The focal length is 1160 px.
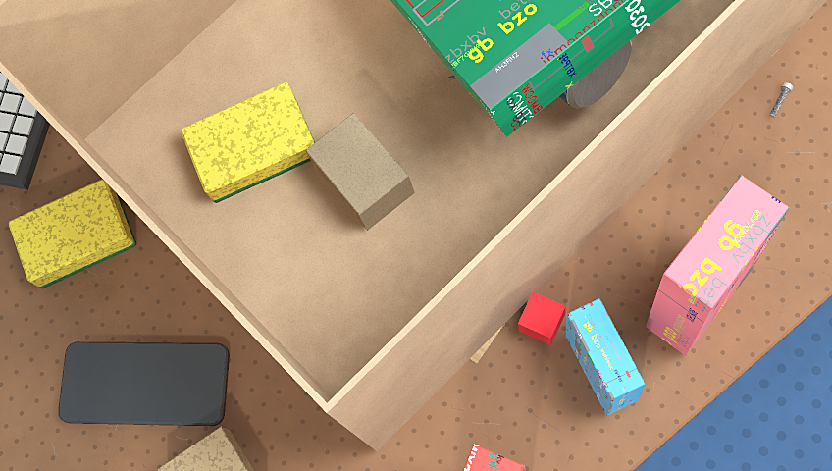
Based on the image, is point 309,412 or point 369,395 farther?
point 309,412

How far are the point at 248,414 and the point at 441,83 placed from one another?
1.100ft

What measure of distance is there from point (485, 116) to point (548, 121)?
0.056 meters

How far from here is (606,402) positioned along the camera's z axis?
89.6 centimetres

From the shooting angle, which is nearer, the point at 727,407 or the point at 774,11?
the point at 774,11

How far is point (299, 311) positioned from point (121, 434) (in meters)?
0.182

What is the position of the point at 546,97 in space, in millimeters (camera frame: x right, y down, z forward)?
(99, -105, 881)

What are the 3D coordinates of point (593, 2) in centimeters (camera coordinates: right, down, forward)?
(13.1, -17.3, 86.0)

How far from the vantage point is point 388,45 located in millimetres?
1056

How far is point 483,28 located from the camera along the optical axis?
2.920 feet

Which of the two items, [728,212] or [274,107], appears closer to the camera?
[728,212]

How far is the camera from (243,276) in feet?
3.306

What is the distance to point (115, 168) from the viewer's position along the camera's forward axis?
3.451 ft

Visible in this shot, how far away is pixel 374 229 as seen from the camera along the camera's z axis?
1.006 metres

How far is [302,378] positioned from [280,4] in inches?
17.84

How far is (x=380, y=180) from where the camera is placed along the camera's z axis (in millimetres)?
970

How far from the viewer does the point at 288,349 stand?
0.984m
